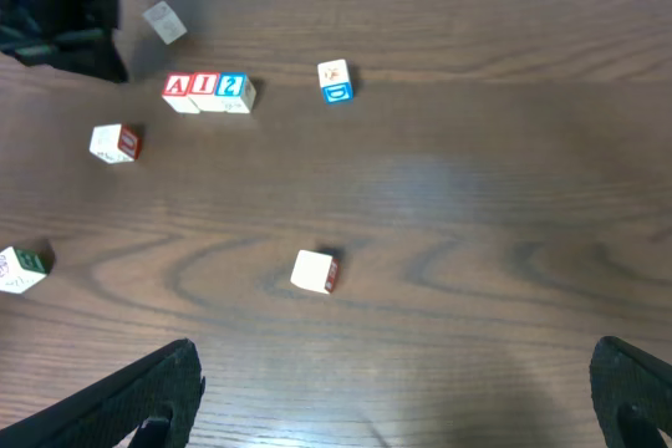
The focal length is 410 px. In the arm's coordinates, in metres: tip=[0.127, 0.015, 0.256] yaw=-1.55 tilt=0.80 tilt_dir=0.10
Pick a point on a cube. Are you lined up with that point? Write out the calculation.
Cube: at (314, 274)
Where the gripper would land if lowered straight down: (417, 375)
Gap right in the picture ≈ -0.087 m
Gap up in the picture ≈ 0.083 m
Picture right, in the arm's axes = (cos(yaw), sin(yaw)) = (cos(-1.55), sin(-1.55)) = (0.021, -1.000)
Picture up, in the arm's axes = (-sin(yaw), cos(yaw)) = (1.000, 0.021)
Move = gap right · picture right + gap up · picture up = -0.087 · (0.021, -1.000) + 0.083 · (1.000, 0.021) = (0.081, 0.089) m
Goal = tip + move = (0.127, 0.015) + (0.081, 0.089) = (0.208, 0.104) m
Length of the move = √(0.081² + 0.089²) = 0.120 m
Lined up (within 0.02 m)? 0.120 ≥ 0.02, so no
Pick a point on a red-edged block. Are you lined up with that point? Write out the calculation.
Red-edged block: at (209, 103)
Where the gripper would land if lowered straight down: (417, 375)
Gap right in the picture ≈ -0.219 m
Gap up in the picture ≈ 0.275 m
Picture right, in the arm's axes = (cos(yaw), sin(yaw)) = (cos(-1.55), sin(-1.55)) = (0.021, -1.000)
Picture up, in the arm's axes = (-sin(yaw), cos(yaw)) = (1.000, 0.021)
Move = gap right · picture right + gap up · picture up = -0.219 · (0.021, -1.000) + 0.275 · (1.000, 0.021) = (0.270, 0.225) m
Goal = tip + move = (0.127, 0.015) + (0.270, 0.225) = (0.397, 0.240) m
Length of the move = √(0.270² + 0.225²) = 0.351 m
Lined up (within 0.02 m)? 0.351 ≥ 0.02, so no
